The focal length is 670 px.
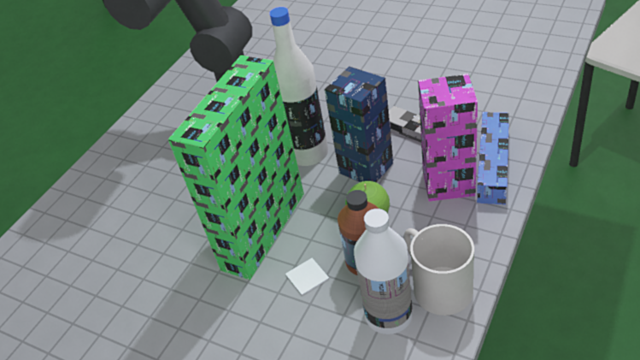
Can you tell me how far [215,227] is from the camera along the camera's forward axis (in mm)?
994

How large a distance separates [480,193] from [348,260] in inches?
9.79

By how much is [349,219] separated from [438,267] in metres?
0.167

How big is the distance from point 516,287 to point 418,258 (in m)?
1.123

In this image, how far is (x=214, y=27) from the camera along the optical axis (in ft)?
3.874

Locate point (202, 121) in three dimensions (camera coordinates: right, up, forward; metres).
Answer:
(-0.159, 0.078, 0.901)

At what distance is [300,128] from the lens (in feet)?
3.835

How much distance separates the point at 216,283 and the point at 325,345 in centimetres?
21.7

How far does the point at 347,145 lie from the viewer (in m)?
1.133

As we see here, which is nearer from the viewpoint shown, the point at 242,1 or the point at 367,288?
the point at 367,288

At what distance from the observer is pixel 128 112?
4.698 feet

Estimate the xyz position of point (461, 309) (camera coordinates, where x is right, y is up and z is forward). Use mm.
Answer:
(204, -186, 966)

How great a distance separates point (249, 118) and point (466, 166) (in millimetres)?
362

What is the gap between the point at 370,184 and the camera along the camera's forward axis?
1083 mm

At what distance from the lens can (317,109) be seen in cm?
116.4

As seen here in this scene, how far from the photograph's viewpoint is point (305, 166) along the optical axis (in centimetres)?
123.2

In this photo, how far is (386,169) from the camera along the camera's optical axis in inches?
46.82

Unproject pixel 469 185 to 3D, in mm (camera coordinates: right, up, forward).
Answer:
(246, -10, 1102)

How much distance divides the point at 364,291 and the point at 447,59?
0.669m
